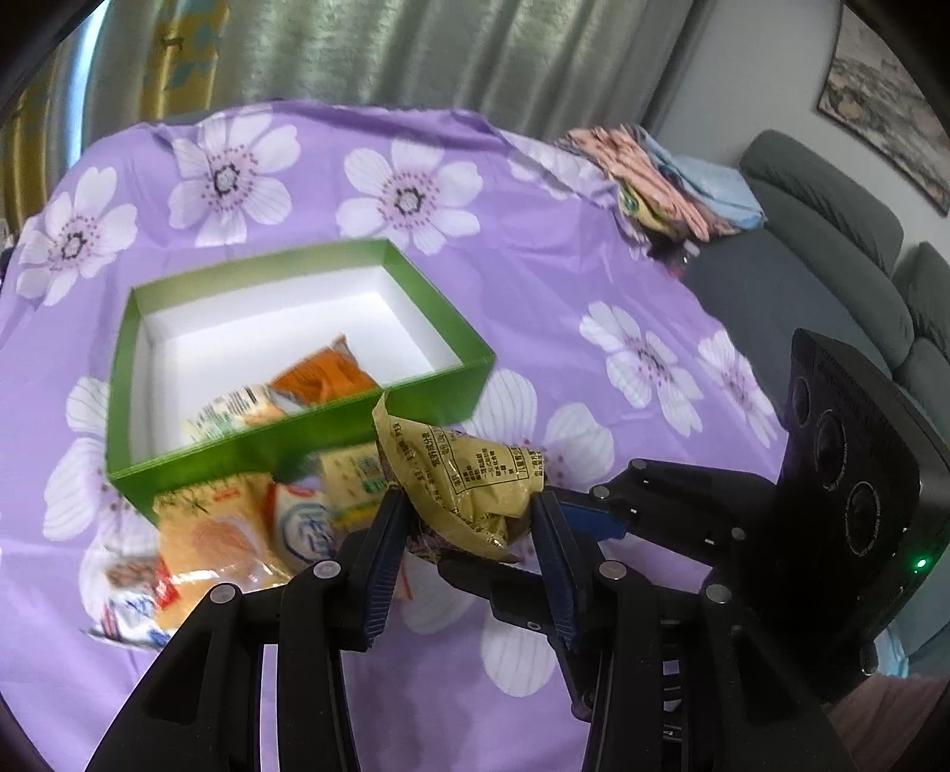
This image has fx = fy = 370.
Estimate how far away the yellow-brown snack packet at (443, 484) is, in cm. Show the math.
Real span: about 3.3 cm
Opposite edges: (427, 525), (464, 435)
Apparent span = sqrt((464 - 427)^2 + (525 - 435)^2) = 97 px
Distance = focal length * real span / apparent span = 370 * 3.3 / 97 = 12.6 cm
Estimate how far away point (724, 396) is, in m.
0.518
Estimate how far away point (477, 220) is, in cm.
55.5
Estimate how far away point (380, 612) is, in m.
0.076
